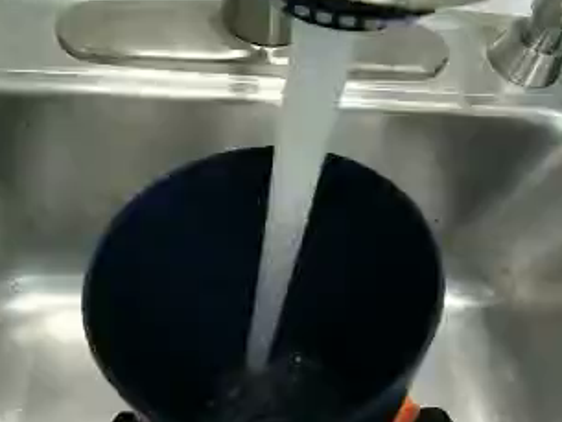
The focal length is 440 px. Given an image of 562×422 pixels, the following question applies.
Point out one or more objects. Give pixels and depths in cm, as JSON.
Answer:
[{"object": "dark cup", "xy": [360, 330], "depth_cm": 15.0}]

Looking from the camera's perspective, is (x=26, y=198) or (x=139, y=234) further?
(x=26, y=198)

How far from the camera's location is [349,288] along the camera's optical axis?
0.15m

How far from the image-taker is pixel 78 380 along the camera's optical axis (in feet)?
1.22

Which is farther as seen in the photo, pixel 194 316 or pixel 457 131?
pixel 457 131

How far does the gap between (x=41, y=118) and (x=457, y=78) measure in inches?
11.15

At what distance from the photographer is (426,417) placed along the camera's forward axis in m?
0.13

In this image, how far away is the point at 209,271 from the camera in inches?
5.45

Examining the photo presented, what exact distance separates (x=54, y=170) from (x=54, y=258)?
100 mm

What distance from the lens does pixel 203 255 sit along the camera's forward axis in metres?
0.14

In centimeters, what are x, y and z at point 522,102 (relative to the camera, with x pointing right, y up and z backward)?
(17.1, 7.4, -33.7)

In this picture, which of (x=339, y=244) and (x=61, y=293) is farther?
(x=61, y=293)

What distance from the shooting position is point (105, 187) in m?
0.34

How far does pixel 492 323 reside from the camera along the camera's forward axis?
42.4cm

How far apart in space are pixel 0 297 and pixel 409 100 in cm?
37.5

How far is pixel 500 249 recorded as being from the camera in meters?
0.40

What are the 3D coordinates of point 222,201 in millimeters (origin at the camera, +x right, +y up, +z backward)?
(-17, 2, -131)

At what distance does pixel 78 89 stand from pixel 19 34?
0.194ft
